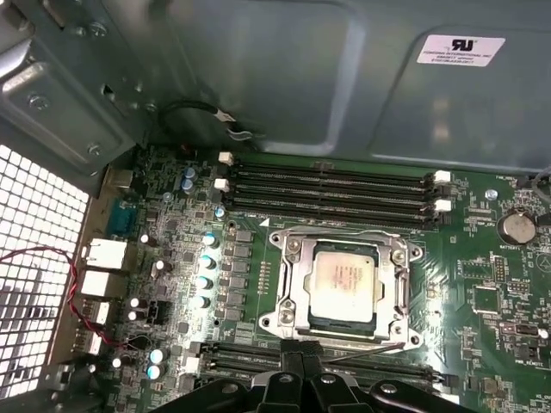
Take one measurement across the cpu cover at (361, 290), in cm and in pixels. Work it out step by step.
True size ≈ 8.3 cm
Edge pixels: (278, 284), (409, 294)
Size in pixels = √((409 − 278)² + (294 − 284)²) = 131 px
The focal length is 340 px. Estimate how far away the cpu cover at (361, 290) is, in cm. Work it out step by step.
Distance = focal length × true size / size in pixels = 340 × 8.3 / 131 = 21.5 cm
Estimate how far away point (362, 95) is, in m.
0.18
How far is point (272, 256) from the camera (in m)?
0.23
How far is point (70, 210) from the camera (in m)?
0.20
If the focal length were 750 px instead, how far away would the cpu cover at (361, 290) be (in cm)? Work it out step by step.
Distance = focal length × true size / size in pixels = 750 × 8.3 / 131 = 47.5 cm
